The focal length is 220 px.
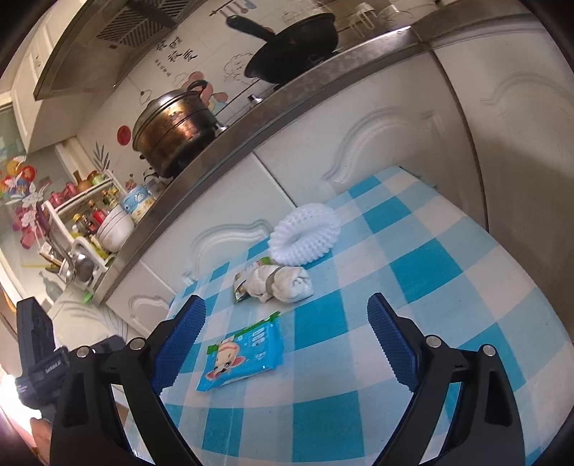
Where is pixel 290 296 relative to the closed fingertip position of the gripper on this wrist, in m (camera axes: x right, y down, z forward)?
(0.001, 0.025, 0.095)

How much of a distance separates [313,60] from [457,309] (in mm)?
564

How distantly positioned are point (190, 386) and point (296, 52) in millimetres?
679

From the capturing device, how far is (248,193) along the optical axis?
407 mm

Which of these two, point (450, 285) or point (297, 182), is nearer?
point (450, 285)

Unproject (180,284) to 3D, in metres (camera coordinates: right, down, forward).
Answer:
(-0.290, 0.127, 0.533)

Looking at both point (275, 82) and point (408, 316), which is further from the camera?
point (275, 82)

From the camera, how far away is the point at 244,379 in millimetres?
195

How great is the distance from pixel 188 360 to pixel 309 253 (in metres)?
0.246

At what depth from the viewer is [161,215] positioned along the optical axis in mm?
401

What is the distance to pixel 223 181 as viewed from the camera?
394 millimetres

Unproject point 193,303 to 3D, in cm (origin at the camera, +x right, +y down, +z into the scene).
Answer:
(-4.7, 3.3, 9.9)

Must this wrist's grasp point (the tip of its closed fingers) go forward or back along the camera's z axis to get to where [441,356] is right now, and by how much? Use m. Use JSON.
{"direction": "back", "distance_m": 0.072}

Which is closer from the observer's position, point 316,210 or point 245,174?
point 316,210

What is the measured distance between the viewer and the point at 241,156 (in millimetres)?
366

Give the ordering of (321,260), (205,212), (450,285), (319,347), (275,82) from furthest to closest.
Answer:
(275,82), (205,212), (321,260), (319,347), (450,285)

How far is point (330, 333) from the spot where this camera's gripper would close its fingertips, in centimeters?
8.6

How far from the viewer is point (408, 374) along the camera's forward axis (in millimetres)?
61

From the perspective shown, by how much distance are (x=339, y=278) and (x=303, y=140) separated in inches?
9.62

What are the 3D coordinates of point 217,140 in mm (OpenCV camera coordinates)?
(-118, -161, 330)

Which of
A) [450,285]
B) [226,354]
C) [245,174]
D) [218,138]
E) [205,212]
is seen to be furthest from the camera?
[205,212]

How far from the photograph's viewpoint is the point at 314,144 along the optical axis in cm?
35.8

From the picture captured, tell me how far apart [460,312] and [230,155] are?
37.5cm

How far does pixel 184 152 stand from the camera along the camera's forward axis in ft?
1.704

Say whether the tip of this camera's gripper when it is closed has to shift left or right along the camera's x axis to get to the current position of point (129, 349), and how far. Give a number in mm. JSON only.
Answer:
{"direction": "left", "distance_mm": 62}

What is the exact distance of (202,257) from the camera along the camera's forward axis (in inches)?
19.07

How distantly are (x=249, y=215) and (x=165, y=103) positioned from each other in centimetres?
40.7
